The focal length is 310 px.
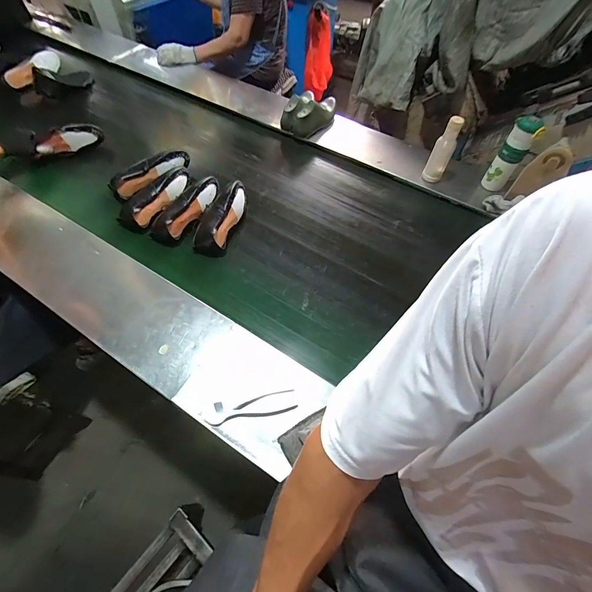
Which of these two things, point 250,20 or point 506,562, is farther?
point 250,20

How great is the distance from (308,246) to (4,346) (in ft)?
2.892

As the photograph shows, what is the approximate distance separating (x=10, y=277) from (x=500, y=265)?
3.531ft

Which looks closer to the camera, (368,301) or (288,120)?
(368,301)

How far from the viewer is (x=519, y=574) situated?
282mm

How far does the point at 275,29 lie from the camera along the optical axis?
5.104ft

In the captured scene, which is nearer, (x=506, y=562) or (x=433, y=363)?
(x=433, y=363)

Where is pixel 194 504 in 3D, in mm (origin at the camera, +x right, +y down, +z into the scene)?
(-365, 751, 1127)

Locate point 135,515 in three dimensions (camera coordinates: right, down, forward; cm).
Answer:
(-58.4, 80.2, 114.7)

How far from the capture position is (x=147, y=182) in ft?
3.374

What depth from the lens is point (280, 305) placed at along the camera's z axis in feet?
2.758

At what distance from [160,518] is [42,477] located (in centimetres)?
49.0

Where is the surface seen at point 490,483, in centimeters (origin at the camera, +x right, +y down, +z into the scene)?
(16.6, 15.9, 26.5)

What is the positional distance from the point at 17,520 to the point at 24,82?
69.62 inches

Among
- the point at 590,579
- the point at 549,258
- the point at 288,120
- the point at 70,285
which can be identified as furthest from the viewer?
the point at 288,120

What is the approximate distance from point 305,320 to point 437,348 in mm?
595

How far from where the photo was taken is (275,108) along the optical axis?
1.437 metres

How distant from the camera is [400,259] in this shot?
3.091 feet

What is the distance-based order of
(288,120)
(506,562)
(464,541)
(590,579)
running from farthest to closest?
(288,120), (464,541), (506,562), (590,579)

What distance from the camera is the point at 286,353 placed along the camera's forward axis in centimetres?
76.1

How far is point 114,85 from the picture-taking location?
155.2cm

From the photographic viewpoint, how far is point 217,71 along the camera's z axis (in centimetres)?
157.7

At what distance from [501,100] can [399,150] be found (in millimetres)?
487
